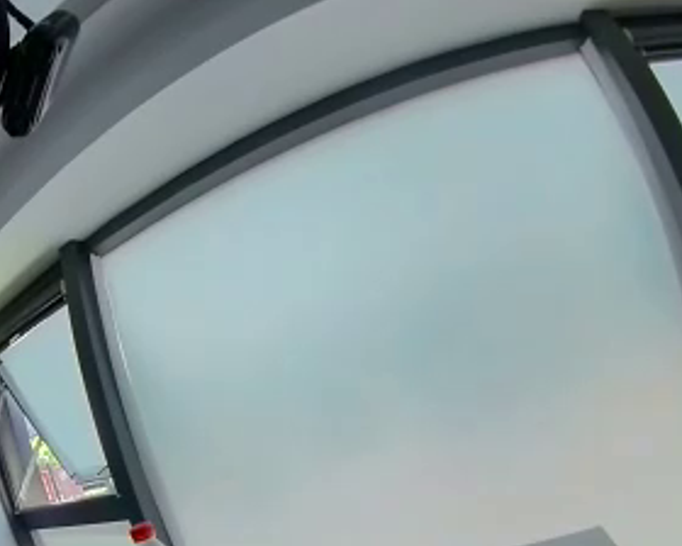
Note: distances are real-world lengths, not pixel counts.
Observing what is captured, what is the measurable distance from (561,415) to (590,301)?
0.277 m

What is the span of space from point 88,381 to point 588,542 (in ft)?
4.277

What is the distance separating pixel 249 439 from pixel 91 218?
2.676 ft

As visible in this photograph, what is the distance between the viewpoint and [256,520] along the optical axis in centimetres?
87.5

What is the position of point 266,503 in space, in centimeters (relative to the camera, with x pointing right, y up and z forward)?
(-21.0, -63.3, 87.7)

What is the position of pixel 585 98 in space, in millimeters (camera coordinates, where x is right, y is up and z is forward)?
(617, 480, 871)

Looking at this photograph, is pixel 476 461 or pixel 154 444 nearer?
pixel 476 461

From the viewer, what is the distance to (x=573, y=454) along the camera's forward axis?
2.365 feet

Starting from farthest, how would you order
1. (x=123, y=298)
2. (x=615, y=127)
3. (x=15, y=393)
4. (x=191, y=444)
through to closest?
(x=15, y=393)
(x=123, y=298)
(x=191, y=444)
(x=615, y=127)

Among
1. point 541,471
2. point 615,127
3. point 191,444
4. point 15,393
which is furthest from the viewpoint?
point 15,393

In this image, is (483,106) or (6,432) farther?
(6,432)

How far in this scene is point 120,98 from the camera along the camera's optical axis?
0.757 m

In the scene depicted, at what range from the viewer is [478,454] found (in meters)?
0.776

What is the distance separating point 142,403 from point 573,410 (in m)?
1.230

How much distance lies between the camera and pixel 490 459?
766mm

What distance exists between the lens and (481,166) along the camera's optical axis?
0.905 meters

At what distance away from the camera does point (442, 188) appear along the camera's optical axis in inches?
36.13

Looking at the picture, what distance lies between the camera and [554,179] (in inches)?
33.71

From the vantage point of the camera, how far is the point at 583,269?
2.630ft

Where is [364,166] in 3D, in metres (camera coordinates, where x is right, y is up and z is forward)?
(0.059, 0.274, 0.978)

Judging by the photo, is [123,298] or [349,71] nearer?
[349,71]

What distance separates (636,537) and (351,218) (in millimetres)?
1106

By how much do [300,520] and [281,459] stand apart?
18.5cm
